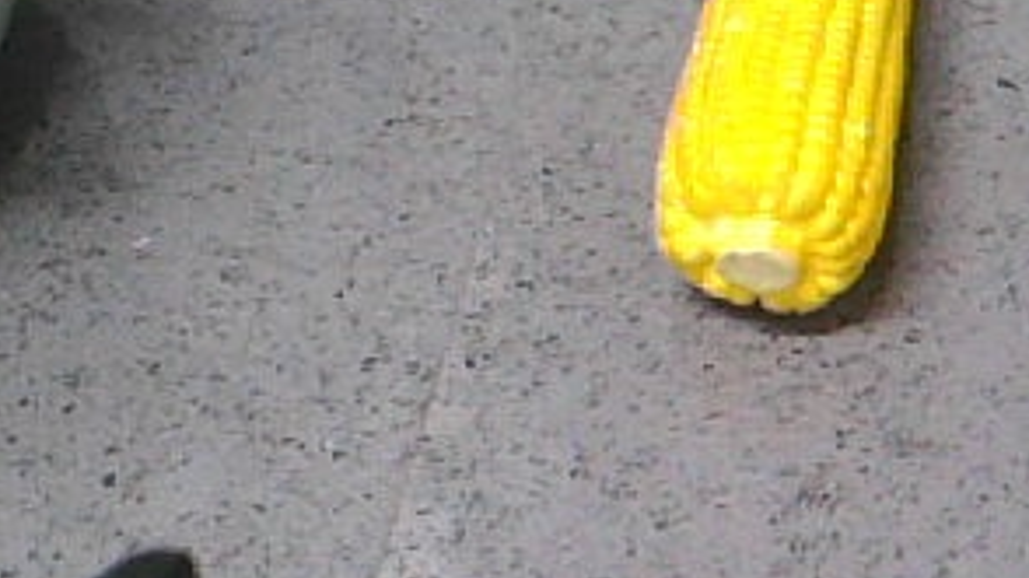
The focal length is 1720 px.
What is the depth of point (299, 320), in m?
0.39
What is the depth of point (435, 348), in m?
0.38
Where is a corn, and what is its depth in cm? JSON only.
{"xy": [775, 159], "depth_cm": 35.9}
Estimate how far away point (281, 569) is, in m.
0.34
